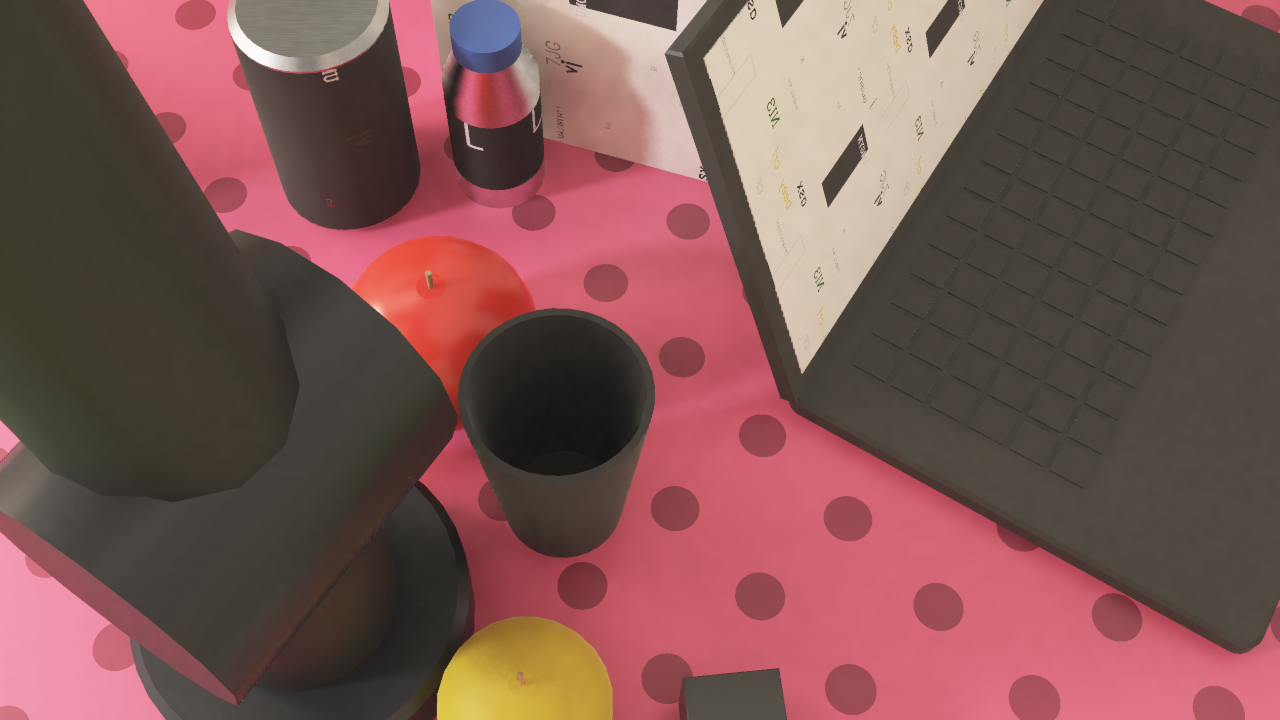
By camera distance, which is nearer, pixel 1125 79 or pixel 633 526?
pixel 633 526

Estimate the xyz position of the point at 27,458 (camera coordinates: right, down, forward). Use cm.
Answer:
(-17.3, 2.8, 40.2)

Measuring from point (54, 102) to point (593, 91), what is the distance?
0.379 metres

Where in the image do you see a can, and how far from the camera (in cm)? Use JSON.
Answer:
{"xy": [330, 105], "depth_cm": 59.1}

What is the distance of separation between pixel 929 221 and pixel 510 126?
0.660 feet

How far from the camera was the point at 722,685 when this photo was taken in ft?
1.764

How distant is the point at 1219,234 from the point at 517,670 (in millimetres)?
393

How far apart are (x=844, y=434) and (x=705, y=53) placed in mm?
203

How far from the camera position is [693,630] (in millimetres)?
586

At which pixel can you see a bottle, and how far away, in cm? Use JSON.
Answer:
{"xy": [493, 106], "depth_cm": 61.9}

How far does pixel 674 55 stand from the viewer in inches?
18.93

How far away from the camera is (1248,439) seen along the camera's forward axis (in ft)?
2.033

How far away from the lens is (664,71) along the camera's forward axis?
0.632 metres

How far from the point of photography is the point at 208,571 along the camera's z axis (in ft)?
1.292

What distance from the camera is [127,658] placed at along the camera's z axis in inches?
22.65

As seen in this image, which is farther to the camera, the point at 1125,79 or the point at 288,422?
the point at 1125,79

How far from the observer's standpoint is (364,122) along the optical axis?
610 millimetres

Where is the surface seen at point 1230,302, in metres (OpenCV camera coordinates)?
(0.270, -0.026, 0.653)

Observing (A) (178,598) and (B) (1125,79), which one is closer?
(A) (178,598)
